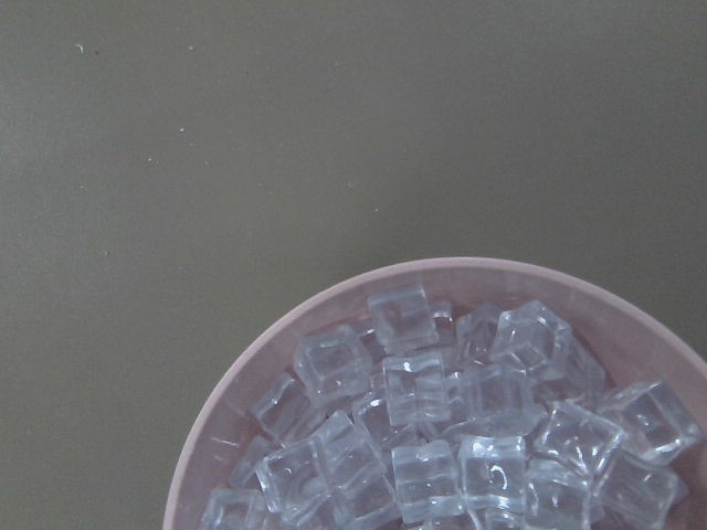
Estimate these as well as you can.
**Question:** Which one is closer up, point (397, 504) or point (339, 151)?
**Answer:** point (397, 504)

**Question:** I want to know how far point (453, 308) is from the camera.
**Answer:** 21.0 cm

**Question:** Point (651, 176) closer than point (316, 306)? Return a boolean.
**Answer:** false

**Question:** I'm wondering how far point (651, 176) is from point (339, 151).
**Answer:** 16.2 cm

